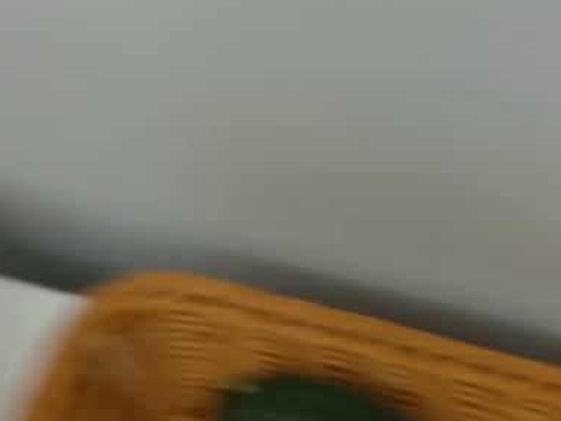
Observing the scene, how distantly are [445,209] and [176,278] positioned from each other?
0.094 metres

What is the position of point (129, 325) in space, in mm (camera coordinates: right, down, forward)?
(-51, 39, 302)

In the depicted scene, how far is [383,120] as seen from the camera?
0.828ft

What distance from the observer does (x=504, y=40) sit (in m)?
0.215

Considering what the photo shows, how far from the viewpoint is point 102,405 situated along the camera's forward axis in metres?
0.296

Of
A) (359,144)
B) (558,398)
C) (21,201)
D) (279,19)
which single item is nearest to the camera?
(279,19)

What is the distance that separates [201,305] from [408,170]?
0.287ft

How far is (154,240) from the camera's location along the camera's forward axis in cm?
35.7

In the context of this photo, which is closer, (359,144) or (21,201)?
(359,144)

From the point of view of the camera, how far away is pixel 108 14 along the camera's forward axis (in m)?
0.250

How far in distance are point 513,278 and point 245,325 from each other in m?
0.093

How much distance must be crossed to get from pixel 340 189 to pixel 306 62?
0.188 ft

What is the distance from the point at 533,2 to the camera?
203 millimetres

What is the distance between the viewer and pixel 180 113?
0.917 feet

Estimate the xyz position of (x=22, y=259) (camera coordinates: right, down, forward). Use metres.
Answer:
(-0.119, 0.022, 0.413)

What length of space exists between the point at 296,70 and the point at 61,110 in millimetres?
92

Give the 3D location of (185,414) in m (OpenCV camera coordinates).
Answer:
(-0.037, 0.080, 0.349)

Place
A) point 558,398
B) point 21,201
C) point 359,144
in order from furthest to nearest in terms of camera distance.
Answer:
point 21,201 → point 558,398 → point 359,144

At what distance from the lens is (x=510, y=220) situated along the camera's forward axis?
0.273 metres

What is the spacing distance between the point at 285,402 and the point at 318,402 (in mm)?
12

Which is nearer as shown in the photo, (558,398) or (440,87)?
(440,87)

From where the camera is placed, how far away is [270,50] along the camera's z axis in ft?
0.797
